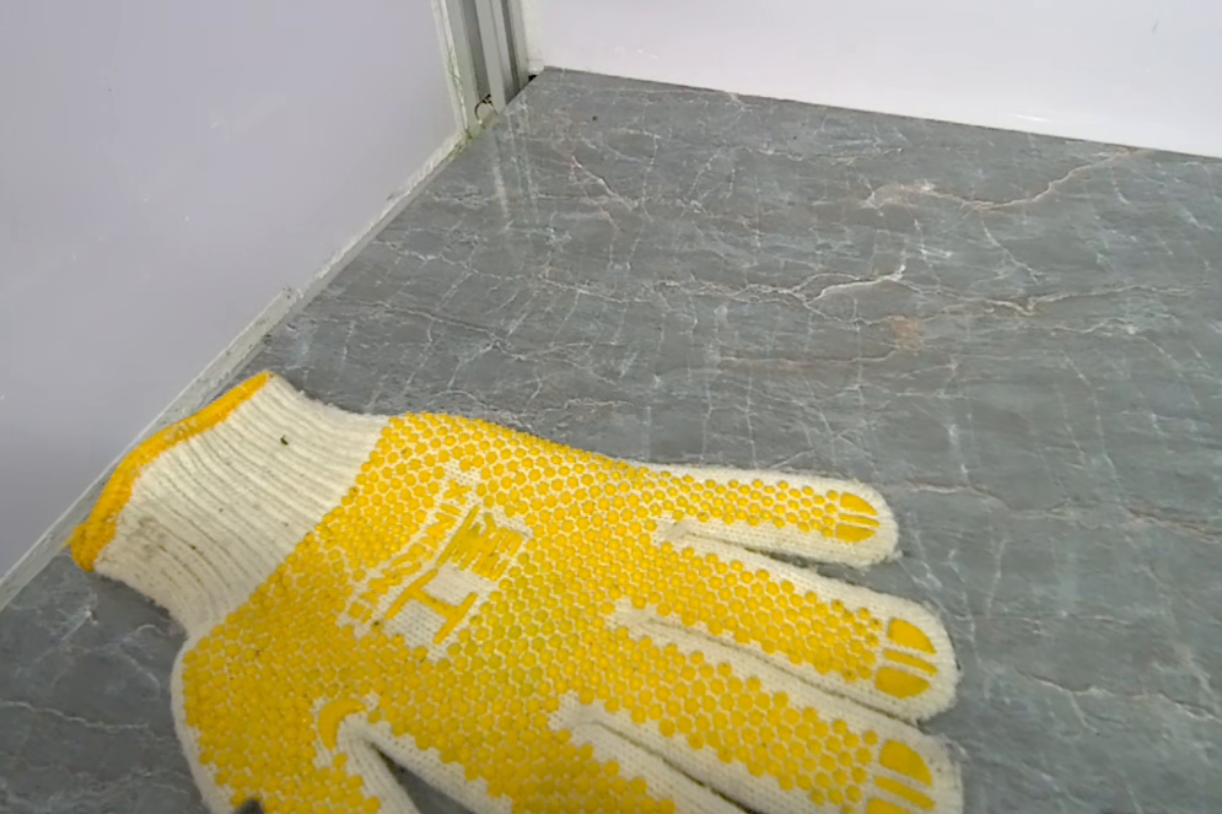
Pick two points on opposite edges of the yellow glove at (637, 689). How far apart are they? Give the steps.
True size ≈ 18.6 cm
Opposite edges: (184, 749), (952, 648)
Apparent size = √((952 − 184)² + (749 − 648)²) = 775 px
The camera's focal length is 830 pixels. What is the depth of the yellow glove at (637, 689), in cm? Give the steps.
Distance from the camera = focal length × true size ÷ apparent size = 830 × 18.6 ÷ 775 = 19.9 cm
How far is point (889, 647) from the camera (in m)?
0.21
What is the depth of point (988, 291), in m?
0.31
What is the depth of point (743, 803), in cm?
18.4
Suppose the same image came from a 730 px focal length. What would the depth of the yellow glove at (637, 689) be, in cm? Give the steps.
Distance from the camera = focal length × true size ÷ apparent size = 730 × 18.6 ÷ 775 = 17.5 cm
